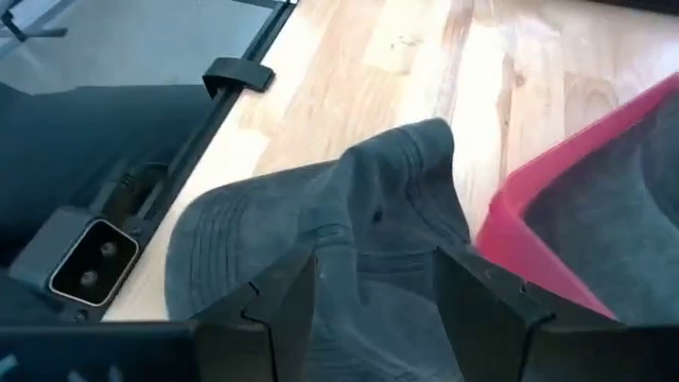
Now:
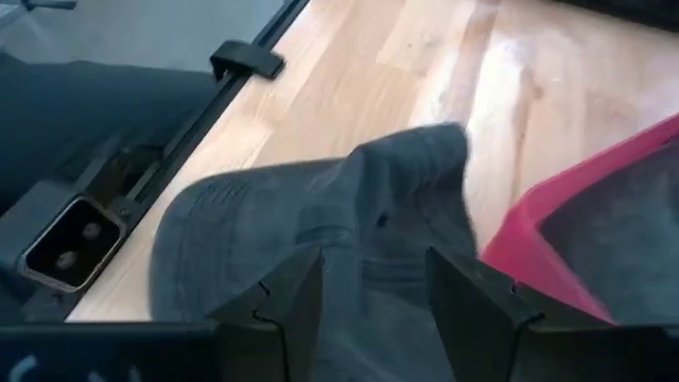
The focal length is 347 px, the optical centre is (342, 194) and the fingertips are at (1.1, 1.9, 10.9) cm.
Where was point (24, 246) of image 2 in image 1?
[52, 269]
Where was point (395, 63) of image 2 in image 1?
[379, 64]
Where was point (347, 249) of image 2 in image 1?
[345, 246]
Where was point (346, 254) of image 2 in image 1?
[344, 250]
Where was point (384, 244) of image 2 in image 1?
[380, 238]
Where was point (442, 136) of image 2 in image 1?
[427, 131]
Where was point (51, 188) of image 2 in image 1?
[69, 214]
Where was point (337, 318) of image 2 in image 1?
[338, 309]
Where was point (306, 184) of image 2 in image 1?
[301, 188]
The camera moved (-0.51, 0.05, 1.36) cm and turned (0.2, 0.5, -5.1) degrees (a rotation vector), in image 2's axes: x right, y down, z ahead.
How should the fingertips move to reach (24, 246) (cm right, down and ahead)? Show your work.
Match in image 1: (52, 269)
Lens distortion: small, but the shift is too small to rely on once the turn is undone
Depth by eye ≈ 15.1 cm
Right of the camera ≈ -14.1 cm
Down from the camera ≈ 2.3 cm
Offset = (right, down, depth) - fingertips = (-14.1, 2.3, 15.1) - (1.1, 1.9, 10.9) = (-15.2, 0.4, 4.2) cm
Would the fingertips close on that exact spot? no
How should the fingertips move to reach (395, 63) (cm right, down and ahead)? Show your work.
Match in image 1: (379, 64)
Lens distortion: small
With the camera's turn undone = (379, 64) rotated by (-0.2, -0.5, 5.1) degrees = (387, 69)
Shift in x = 387 - 395 = -8 px, too small to triangulate
Depth by eye ≈ 29.9 cm
Right of the camera = (x - centre x) * depth / focal length = (395 - 342) * 29.9 / 347 = 4.6 cm
Down from the camera = (y - centre y) * depth / focal length = (63 - 194) * 29.9 / 347 = -11.3 cm
Offset = (right, down, depth) - fingertips = (4.6, -11.3, 29.9) - (1.1, 1.9, 10.9) = (3.5, -13.2, 19.0) cm
Would the fingertips close on that exact spot? no
